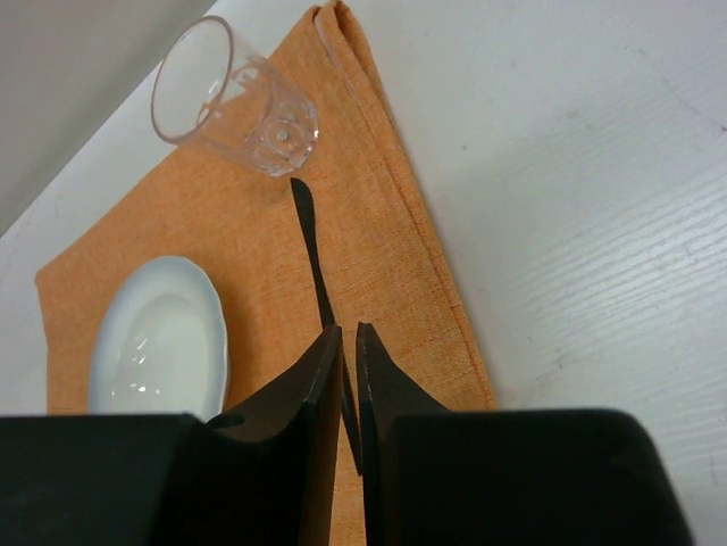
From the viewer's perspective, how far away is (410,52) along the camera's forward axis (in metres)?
0.30

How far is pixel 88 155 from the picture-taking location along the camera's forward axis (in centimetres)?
57.2

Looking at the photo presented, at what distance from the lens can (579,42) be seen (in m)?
0.24

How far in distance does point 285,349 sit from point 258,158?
134mm

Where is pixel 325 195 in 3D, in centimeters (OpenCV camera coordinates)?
(-2.8, -5.7, 31.4)

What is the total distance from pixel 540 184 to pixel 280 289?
0.18m

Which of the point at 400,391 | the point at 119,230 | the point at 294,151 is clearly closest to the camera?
the point at 400,391

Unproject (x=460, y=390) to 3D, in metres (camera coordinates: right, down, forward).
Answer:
(0.048, 0.058, 0.226)

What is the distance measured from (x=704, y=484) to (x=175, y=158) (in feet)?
1.46

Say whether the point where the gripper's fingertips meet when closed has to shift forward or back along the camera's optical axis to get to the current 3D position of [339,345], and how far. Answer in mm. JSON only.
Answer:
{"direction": "back", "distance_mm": 28}

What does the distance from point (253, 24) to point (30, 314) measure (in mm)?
466

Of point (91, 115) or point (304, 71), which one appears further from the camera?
point (91, 115)

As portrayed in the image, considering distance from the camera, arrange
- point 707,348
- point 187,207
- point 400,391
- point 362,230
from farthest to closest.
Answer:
1. point 187,207
2. point 362,230
3. point 707,348
4. point 400,391

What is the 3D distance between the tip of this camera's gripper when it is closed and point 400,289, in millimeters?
115

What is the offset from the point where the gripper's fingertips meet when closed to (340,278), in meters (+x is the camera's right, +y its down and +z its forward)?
(-0.011, -0.018, 0.143)

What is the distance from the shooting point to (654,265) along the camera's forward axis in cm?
20.2

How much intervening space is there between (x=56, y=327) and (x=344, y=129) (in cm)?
40.3

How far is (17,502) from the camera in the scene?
1.18 inches

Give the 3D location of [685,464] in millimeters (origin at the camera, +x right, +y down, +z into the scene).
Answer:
(131, 77, 182)

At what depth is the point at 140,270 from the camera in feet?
1.20

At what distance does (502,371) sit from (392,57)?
0.737 ft

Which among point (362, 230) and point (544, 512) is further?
point (362, 230)

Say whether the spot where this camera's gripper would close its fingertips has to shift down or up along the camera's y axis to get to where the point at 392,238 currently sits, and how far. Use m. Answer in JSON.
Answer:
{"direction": "up", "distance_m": 0.042}

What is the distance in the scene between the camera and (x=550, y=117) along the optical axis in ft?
0.80

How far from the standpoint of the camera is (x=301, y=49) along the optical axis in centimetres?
33.8

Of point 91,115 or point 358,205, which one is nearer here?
point 358,205

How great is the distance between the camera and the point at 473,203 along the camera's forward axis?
0.26m
